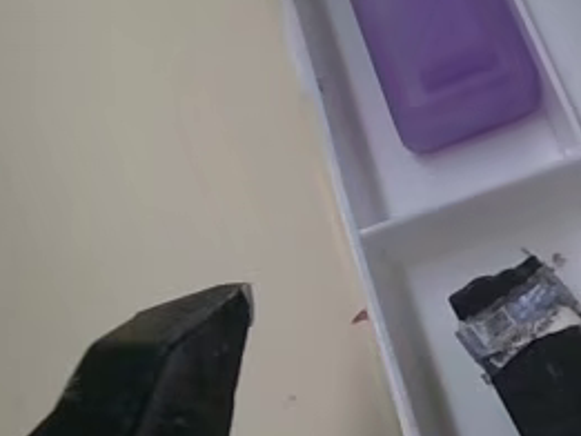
Compute the depth of the small black block seen at (x=557, y=399) in camera coordinates. I need it in cm.
12.1 cm
What's the camera's distance to the spot at pixel (x=234, y=25)? I need it in cm.
18.5 cm
distance camera the spot at pixel (x=208, y=334)
I need it in cm.
9.0 cm
Say the depth of the spot at pixel (x=517, y=92). I need it in cm.
14.6 cm
How far does the camera sit from the spot at pixel (x=121, y=403)? I need it in cm.
7.4 cm
How far do you reckon the spot at pixel (x=208, y=334) is from the spot at pixel (x=493, y=112)? I need it in cm.
7.6 cm
Estimate depth: the spot at pixel (x=533, y=245). I need it in cm.
14.2 cm
How far from the spot at pixel (x=517, y=92) is the small black block seen at (x=557, y=399)? I need it in cm.
5.4 cm
